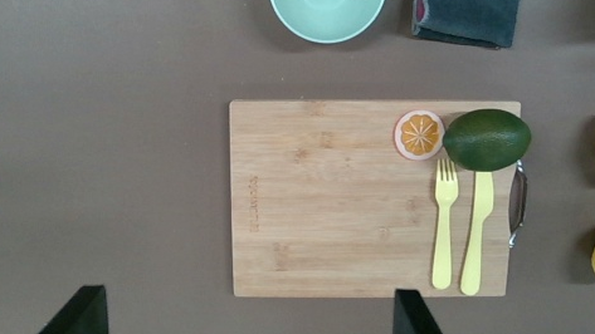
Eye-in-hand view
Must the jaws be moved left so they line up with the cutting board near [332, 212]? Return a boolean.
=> False
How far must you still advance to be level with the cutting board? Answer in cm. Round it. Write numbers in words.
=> Forty centimetres.
